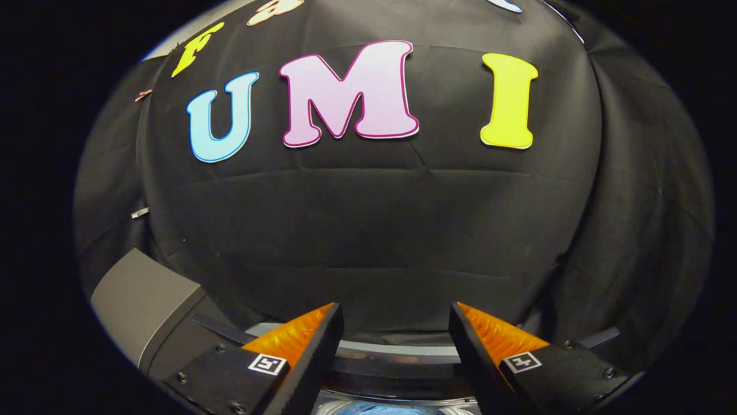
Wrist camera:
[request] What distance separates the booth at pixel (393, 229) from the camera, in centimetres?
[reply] 59.2 cm
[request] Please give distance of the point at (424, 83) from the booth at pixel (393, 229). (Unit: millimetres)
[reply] 439 mm
